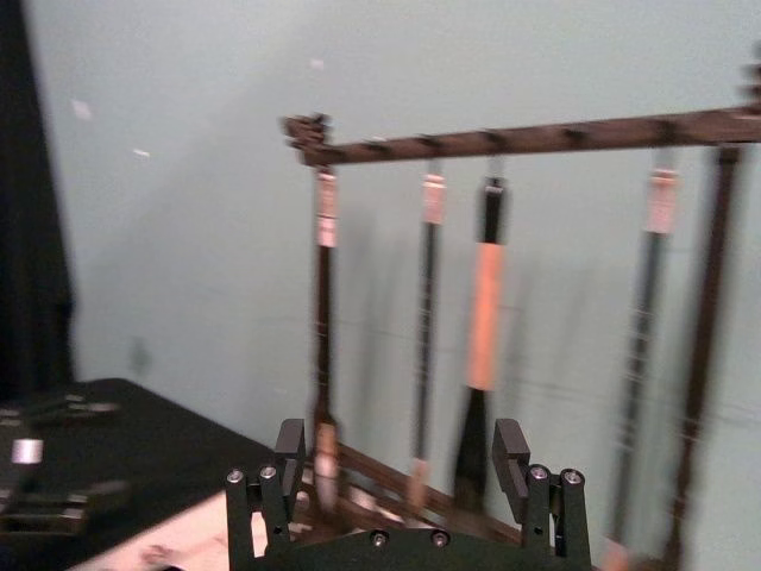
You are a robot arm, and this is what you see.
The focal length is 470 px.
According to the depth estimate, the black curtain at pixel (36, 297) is 0.82 m from the camera.
